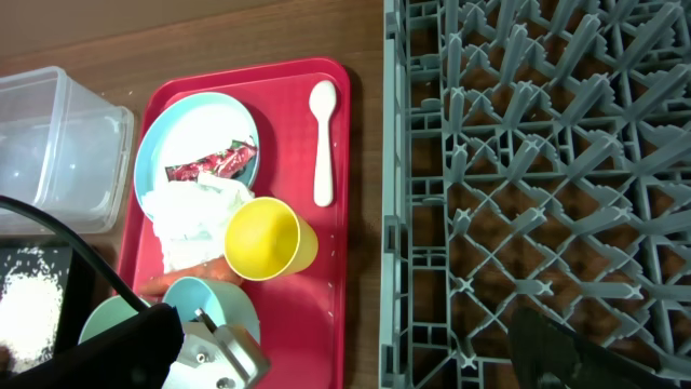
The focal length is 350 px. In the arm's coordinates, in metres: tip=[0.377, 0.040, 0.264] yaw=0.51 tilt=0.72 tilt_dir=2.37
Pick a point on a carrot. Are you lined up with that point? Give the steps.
Carrot: pixel (214, 270)
Where the gripper would land if lowered vertically: (401, 299)
Offset right in the image ≈ -0.202 m
Offset up in the image ≈ 0.026 m
Image right, in the arm's axes = (cos(yaw), sin(yaw)) = (cos(0.51), sin(0.51)) = (0.873, 0.488)
Image up, in the arm's axes = (-sin(yaw), cos(yaw)) = (-0.488, 0.873)
Move = offset right · image right + offset up · image up = -0.202 · (0.873, 0.488) + 0.026 · (-0.488, 0.873) = (-0.189, -0.076) m
Target = tip + move = (0.377, 0.040) + (-0.189, -0.076) = (0.188, -0.036) m
Distance to move = √((-0.189)² + (-0.076)²) = 0.204 m
Lined up (within 0.02 m)? 0.204 ≥ 0.02, so no
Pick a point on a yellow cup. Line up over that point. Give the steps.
Yellow cup: pixel (272, 244)
Where the gripper would land if lowered vertically: (401, 299)
Offset right in the image ≈ -0.144 m
Offset up in the image ≈ 0.054 m
Image right, in the arm's axes = (cos(yaw), sin(yaw)) = (cos(0.51), sin(0.51)) = (0.873, 0.488)
Image up, in the arm's axes = (-sin(yaw), cos(yaw)) = (-0.488, 0.873)
Move = offset right · image right + offset up · image up = -0.144 · (0.873, 0.488) + 0.054 · (-0.488, 0.873) = (-0.152, -0.023) m
Target = tip + move = (0.377, 0.040) + (-0.152, -0.023) = (0.225, 0.017) m
Distance to move = √((-0.152)² + (-0.023)²) = 0.154 m
Already lined up (within 0.02 m)? 0.154 ≥ 0.02, so no
